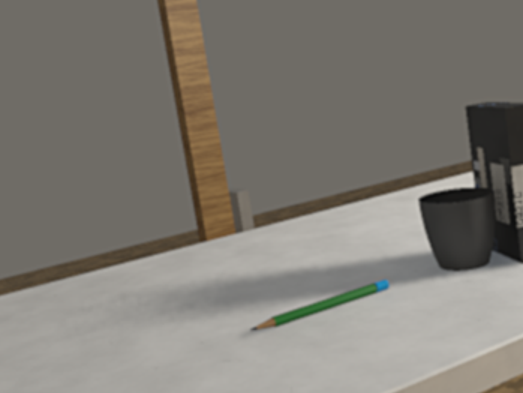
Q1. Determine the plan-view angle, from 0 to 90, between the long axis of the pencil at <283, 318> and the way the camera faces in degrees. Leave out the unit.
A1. 65

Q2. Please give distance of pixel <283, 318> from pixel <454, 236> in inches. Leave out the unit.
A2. 7

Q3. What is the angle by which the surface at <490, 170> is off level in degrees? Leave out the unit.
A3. 90

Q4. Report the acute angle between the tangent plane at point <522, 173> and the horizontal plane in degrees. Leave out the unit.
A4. 90

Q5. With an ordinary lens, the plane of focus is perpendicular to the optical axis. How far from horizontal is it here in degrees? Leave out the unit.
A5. 81

